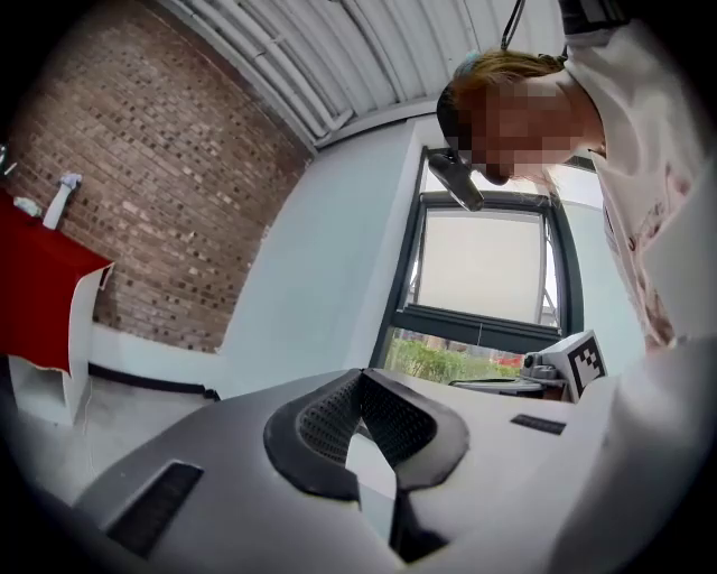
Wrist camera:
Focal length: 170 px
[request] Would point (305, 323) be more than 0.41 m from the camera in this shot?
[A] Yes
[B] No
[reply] [A]
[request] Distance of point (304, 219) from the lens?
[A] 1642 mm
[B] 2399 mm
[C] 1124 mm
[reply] [C]
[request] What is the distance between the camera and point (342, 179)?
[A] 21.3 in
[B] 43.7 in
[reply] [B]
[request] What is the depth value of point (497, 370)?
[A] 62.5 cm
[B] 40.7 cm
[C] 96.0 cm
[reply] [A]
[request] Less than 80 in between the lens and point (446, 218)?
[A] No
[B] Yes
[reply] [B]
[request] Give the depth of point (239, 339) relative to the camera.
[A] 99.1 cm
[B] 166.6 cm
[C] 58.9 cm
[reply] [A]
